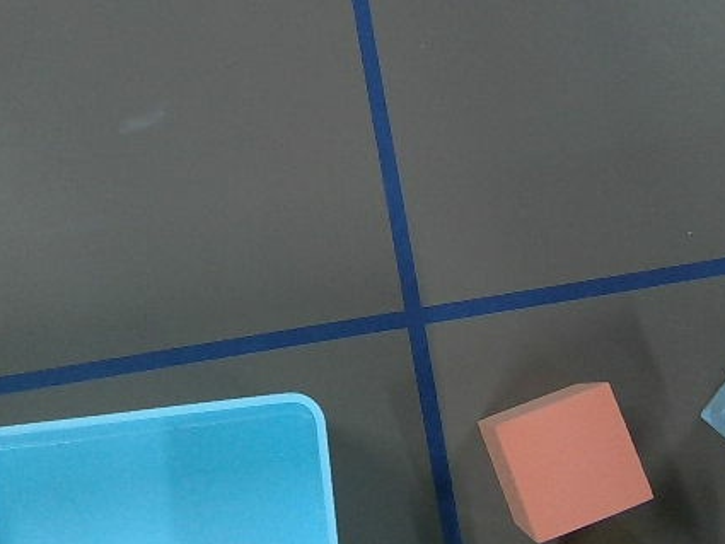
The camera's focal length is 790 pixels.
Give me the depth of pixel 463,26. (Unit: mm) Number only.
484
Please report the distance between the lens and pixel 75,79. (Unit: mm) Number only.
476
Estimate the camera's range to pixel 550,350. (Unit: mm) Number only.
457
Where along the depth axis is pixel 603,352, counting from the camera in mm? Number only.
458
